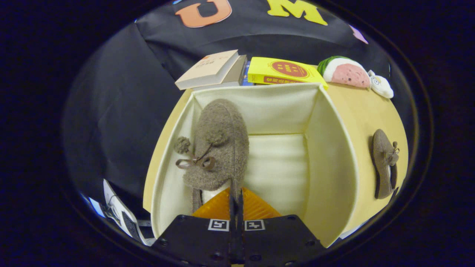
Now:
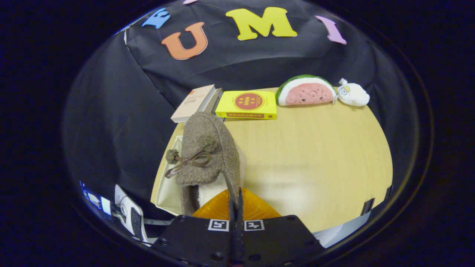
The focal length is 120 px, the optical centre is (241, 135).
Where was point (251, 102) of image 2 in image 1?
[294, 70]
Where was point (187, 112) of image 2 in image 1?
[202, 74]
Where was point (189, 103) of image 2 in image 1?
[203, 66]
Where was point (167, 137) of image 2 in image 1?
[164, 118]
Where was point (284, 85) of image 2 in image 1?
[328, 61]
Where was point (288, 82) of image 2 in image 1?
[332, 58]
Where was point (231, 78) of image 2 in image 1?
[255, 50]
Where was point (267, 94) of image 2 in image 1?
[307, 66]
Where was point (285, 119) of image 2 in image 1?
[333, 96]
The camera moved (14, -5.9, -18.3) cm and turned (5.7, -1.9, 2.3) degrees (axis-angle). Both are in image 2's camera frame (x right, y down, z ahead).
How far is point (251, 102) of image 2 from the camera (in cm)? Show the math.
Match in image 1: (294, 70)
Lens distortion: too large to triangulate
Depth by eye: about 52.4 cm
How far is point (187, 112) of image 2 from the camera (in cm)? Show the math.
Match in image 1: (202, 74)
Lens distortion: too large to triangulate
Depth by eye: about 50.3 cm
